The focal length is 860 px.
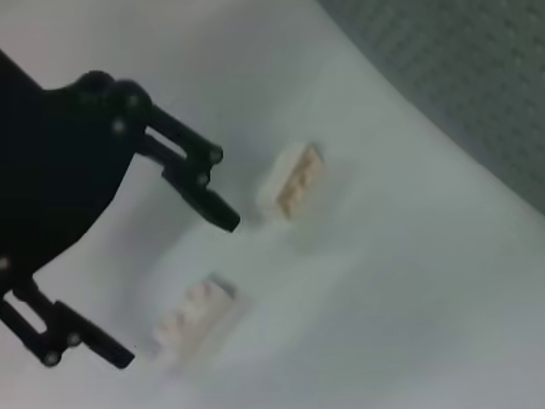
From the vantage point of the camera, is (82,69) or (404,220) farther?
(82,69)

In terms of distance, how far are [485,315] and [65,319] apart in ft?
0.476

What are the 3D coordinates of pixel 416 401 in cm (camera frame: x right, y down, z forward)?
(4.9, 6.7, 29.2)

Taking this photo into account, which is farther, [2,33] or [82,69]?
[2,33]

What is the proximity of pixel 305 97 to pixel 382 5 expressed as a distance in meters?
0.106

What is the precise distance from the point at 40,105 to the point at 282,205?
4.66 inches

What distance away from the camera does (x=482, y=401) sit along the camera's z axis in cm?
28.2

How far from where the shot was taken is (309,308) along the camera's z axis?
1.091ft

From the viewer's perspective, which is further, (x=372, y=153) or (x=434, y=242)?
(x=372, y=153)

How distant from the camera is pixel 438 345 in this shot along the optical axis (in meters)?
0.300

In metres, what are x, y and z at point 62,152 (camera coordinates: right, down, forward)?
(-0.064, -0.016, 0.273)

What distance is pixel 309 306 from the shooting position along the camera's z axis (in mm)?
333

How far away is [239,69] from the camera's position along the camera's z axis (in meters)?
0.428

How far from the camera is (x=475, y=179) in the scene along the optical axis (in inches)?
13.07

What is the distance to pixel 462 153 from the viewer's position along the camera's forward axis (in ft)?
1.119

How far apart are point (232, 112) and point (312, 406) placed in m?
0.160

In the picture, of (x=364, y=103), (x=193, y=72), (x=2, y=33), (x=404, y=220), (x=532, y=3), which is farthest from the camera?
(x=2, y=33)

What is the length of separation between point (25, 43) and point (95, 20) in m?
0.048

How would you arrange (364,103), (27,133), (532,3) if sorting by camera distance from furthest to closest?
(364,103) > (27,133) > (532,3)

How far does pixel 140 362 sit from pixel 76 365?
0.032 metres

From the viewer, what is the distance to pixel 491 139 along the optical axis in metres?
0.286

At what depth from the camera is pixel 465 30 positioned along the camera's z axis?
245mm

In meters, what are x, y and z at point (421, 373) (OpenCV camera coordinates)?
(0.052, 0.059, 0.297)
